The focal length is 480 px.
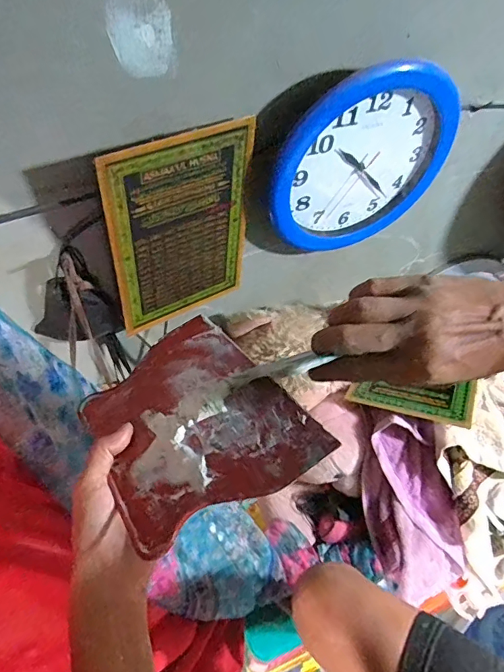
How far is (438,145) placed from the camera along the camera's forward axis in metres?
0.691

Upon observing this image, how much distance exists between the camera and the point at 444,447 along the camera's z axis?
77.1cm

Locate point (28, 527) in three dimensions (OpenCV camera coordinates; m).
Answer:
(-0.197, 0.168, 0.419)

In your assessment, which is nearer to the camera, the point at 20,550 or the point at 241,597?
the point at 20,550

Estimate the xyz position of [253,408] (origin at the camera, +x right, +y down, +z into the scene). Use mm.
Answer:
(1, 54, 357)

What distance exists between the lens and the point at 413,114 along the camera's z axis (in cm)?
63.4

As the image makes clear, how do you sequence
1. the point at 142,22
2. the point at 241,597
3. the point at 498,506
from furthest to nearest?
the point at 498,506
the point at 241,597
the point at 142,22

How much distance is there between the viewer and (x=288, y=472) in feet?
1.013

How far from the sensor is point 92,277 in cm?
64.1

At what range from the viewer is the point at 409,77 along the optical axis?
1.877 ft

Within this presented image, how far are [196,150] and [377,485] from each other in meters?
0.608

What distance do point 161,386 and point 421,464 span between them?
559 millimetres

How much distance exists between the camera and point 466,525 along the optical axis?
0.812m

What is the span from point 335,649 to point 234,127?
1.841ft

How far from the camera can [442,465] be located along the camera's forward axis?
0.783m

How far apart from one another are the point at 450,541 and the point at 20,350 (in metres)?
0.753

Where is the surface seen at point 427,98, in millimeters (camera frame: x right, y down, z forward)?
(222, -300, 603)

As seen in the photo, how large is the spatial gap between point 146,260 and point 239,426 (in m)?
0.348

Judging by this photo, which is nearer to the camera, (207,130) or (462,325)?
(462,325)

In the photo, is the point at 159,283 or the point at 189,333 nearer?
the point at 189,333

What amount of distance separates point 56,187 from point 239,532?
21.81 inches

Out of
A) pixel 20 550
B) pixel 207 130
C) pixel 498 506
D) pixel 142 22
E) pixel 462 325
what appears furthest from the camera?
pixel 498 506

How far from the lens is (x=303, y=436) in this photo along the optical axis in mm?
325
